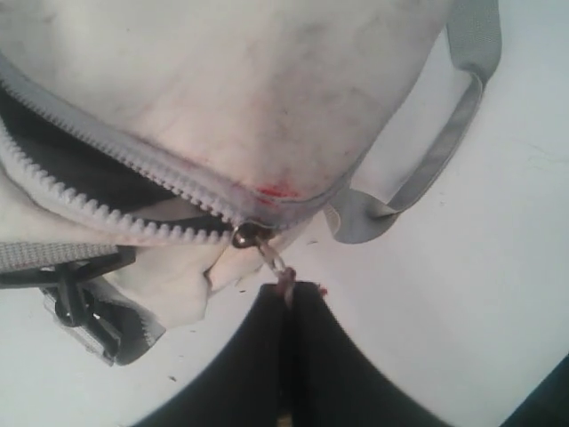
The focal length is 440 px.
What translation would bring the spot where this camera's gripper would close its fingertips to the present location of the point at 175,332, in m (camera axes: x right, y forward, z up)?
(-0.073, 0.174, -0.061)

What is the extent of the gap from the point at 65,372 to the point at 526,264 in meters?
0.349

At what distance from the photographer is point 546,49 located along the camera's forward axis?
1.205ft

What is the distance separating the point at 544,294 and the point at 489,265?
5.7 centimetres

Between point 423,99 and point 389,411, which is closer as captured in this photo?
point 389,411

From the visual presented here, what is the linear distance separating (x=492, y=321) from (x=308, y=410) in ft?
1.093

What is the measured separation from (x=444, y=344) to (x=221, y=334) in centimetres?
17.2

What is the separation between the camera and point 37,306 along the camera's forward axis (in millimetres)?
271

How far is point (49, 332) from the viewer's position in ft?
0.903

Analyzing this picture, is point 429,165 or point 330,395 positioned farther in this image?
point 429,165

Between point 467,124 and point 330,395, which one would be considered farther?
point 467,124

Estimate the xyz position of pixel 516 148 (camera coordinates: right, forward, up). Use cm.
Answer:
(19.0, 36.0, 3.7)

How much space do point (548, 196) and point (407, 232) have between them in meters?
0.132

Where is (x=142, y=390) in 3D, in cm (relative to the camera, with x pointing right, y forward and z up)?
(-9.2, 28.8, -12.8)

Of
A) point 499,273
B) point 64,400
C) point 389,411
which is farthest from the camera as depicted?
point 499,273

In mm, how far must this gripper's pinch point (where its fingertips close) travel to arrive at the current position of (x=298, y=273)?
196

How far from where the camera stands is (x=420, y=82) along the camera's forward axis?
1.100 feet

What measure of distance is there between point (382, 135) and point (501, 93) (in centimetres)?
11.1

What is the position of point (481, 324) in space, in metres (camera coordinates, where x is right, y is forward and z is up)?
(0.156, 0.348, -0.103)

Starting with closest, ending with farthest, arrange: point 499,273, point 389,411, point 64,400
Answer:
point 389,411 → point 64,400 → point 499,273

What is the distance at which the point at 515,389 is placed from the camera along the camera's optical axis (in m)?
0.355

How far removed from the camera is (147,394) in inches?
11.37

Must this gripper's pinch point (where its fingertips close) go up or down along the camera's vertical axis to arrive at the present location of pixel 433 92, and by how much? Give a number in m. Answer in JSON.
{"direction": "up", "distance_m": 0.110}

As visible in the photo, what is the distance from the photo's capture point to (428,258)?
33.8cm

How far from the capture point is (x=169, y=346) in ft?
0.961

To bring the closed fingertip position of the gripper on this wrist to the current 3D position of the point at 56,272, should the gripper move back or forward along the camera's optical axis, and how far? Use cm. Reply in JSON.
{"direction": "forward", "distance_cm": 5.8}

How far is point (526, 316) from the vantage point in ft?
1.174
